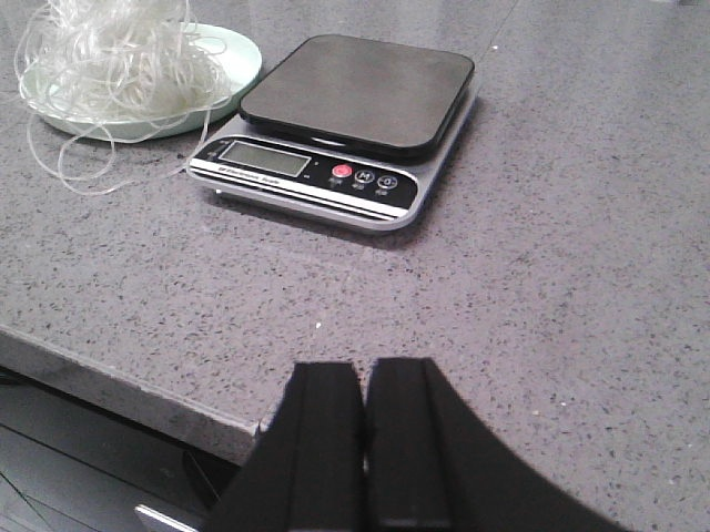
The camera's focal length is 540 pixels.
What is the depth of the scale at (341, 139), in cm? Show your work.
Actual size ≈ 14.3 cm
Opposite edges: (242, 100), (449, 152)
Size in the image = √((449 − 242)² + (152 − 100)²) = 213 px
Distance from the camera = focal length × actual size / size in the image = 540 × 14.3 / 213 = 36.3 cm
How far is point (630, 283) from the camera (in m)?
0.297
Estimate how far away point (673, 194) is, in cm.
35.7
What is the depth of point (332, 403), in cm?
9.2
